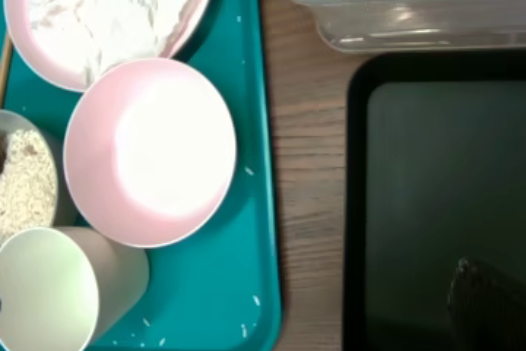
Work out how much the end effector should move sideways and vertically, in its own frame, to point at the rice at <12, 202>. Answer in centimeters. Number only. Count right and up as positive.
[-16, -15]
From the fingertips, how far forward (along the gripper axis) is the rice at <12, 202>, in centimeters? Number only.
23
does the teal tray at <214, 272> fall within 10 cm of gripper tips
no
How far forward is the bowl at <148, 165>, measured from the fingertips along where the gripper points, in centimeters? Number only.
22
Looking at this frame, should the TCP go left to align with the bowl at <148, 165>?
yes
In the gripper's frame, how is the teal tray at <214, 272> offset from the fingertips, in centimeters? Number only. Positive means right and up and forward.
[-1, -16, 17]
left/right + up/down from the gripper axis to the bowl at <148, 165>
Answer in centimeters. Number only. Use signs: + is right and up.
[-5, -11]
